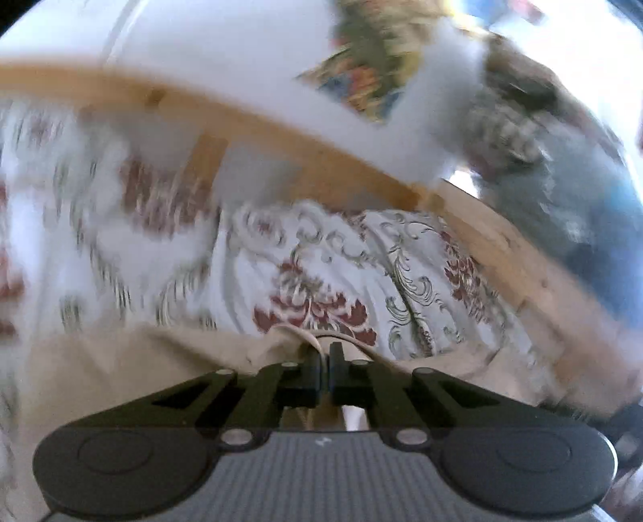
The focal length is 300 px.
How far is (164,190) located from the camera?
0.333 meters

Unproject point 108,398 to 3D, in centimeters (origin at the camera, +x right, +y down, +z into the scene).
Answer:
(-13.9, 7.8, 14.3)

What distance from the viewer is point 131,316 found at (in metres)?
0.210

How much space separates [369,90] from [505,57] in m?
0.297

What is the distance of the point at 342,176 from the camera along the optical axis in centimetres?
51.8

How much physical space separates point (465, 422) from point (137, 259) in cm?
29.4

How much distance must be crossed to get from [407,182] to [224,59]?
51.1 cm

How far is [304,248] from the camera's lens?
41.0 centimetres

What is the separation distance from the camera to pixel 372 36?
1.397 feet

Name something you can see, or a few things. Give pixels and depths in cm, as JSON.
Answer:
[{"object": "floral bedspread", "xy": [342, 261], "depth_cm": 41.9}]

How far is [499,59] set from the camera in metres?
0.389

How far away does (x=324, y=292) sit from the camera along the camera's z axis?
348 mm

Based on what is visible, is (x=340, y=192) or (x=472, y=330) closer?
(x=472, y=330)

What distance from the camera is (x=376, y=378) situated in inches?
3.59

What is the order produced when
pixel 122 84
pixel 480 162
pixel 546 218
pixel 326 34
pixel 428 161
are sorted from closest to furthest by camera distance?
pixel 122 84
pixel 326 34
pixel 546 218
pixel 480 162
pixel 428 161

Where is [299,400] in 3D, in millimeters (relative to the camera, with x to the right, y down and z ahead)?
(-8, 40, 91)

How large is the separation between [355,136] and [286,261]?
343 millimetres

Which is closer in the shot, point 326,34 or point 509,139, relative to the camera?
point 326,34
